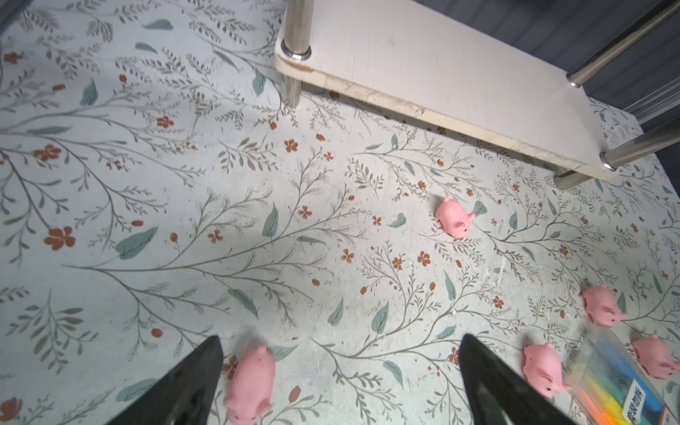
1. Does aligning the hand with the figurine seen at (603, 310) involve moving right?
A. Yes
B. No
A. Yes
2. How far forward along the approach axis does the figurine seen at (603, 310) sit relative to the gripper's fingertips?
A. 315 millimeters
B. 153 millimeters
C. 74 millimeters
B. 153 millimeters
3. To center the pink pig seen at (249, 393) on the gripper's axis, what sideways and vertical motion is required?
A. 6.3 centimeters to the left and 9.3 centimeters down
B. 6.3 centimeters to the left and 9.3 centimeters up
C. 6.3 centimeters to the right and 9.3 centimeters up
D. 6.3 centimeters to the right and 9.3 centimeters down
A. 6.3 centimeters to the left and 9.3 centimeters down
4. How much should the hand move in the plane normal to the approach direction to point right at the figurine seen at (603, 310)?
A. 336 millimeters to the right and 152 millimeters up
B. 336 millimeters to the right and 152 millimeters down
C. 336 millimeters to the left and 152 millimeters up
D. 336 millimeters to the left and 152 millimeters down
B. 336 millimeters to the right and 152 millimeters down
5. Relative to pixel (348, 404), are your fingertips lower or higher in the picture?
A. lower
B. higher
B. higher
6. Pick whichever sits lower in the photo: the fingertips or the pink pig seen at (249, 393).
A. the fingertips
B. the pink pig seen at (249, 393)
B. the pink pig seen at (249, 393)
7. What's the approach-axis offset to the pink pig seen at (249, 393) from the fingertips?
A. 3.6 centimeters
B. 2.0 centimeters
A. 3.6 centimeters
